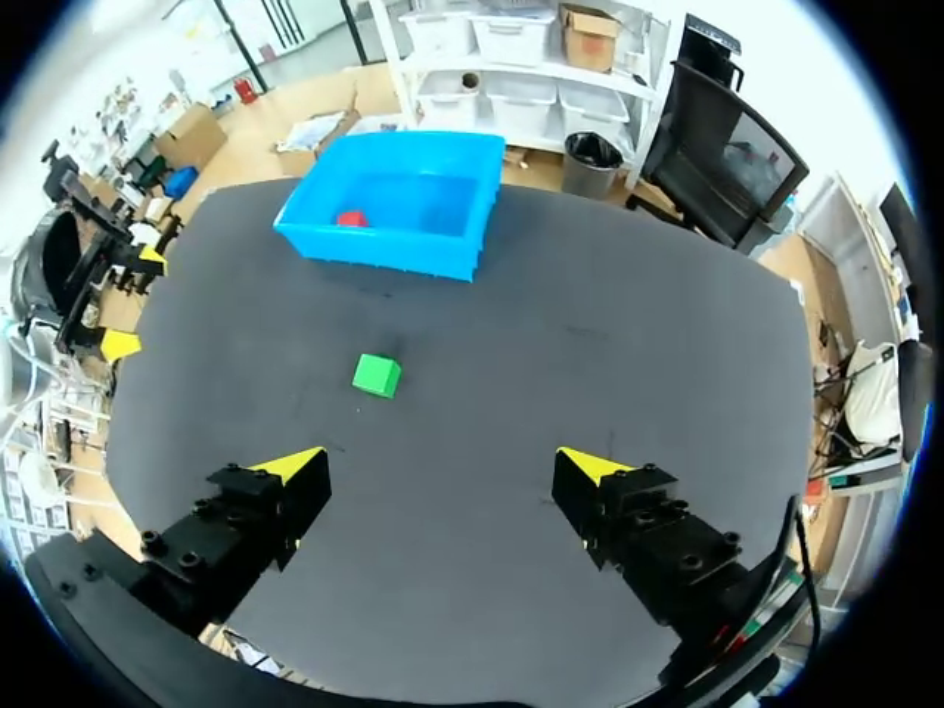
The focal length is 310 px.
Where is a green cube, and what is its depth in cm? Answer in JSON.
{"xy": [378, 375], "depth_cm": 25.8}
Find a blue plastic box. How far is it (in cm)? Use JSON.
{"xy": [424, 188], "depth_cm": 36.0}
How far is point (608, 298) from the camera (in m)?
0.287
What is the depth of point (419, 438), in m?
0.264
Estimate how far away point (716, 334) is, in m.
0.256
